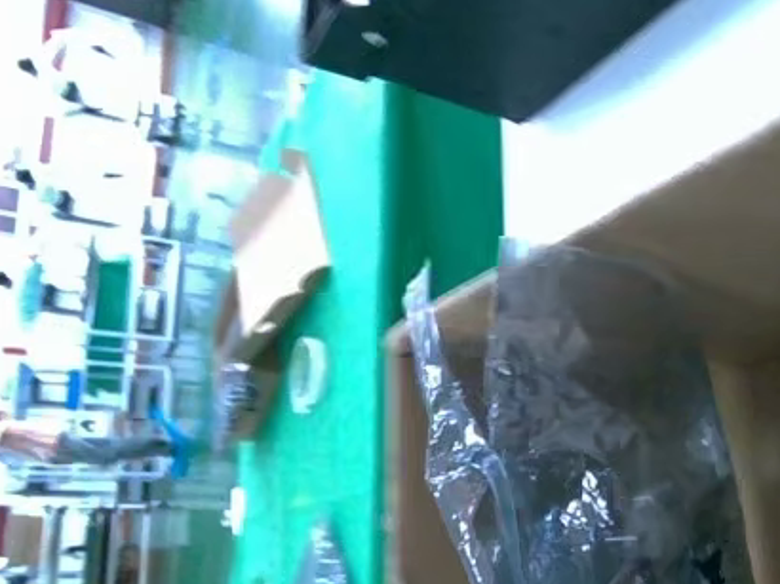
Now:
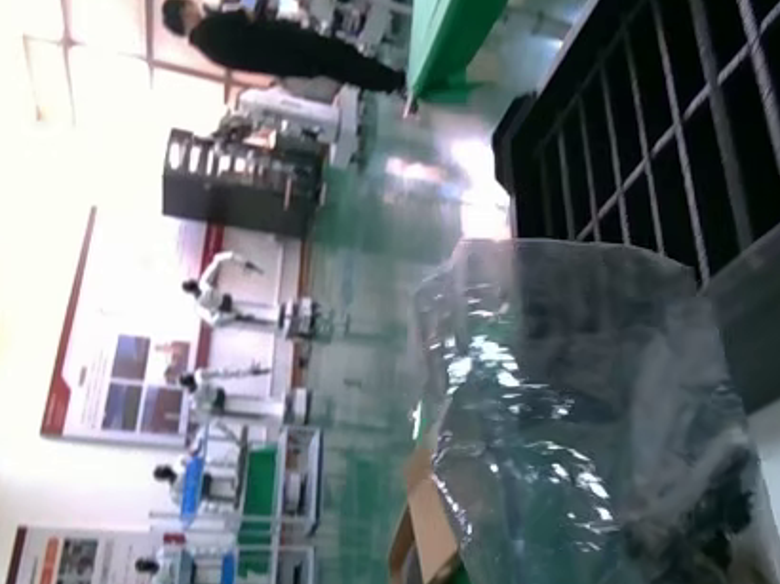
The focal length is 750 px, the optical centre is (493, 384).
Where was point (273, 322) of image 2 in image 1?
[127, 120]
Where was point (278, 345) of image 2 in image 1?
[135, 147]
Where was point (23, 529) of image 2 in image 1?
out of view
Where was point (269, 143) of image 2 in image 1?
out of view
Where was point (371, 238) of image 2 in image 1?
[243, 34]
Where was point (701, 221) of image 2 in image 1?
out of view
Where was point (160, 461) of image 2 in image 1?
out of view
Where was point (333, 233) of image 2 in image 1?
[201, 23]
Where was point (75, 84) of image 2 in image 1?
out of view
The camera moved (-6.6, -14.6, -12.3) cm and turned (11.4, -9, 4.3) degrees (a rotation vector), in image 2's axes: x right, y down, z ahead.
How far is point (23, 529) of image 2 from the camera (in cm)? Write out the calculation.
In image 1: out of view, so can't triangulate
Depth by eye: about 682.1 cm
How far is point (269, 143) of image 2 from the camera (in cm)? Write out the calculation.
In image 1: out of view, so can't triangulate
Depth by eye: about 744.2 cm
